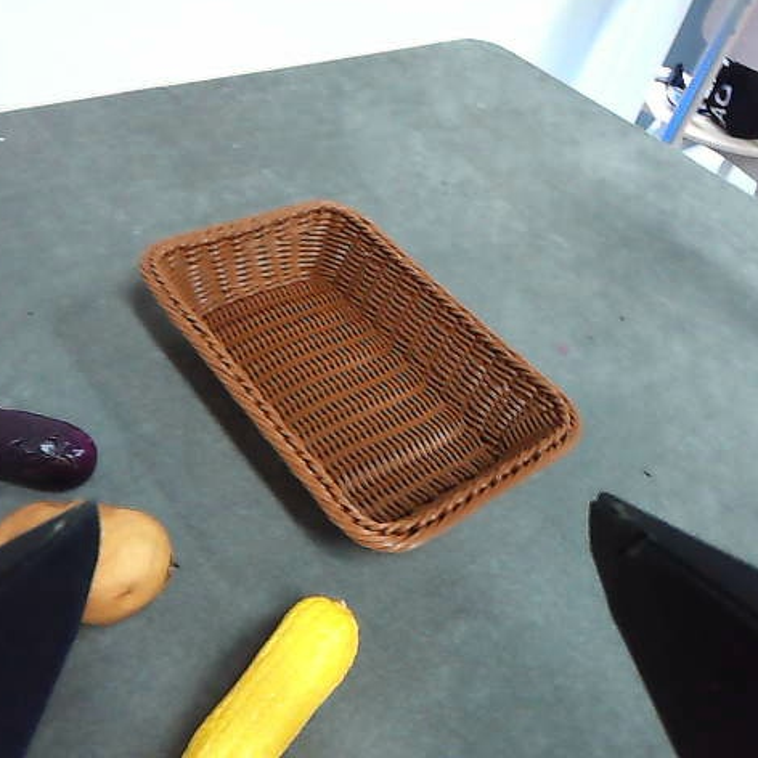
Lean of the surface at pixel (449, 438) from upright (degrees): 86
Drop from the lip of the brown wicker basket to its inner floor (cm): 5.7
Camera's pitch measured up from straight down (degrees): 46
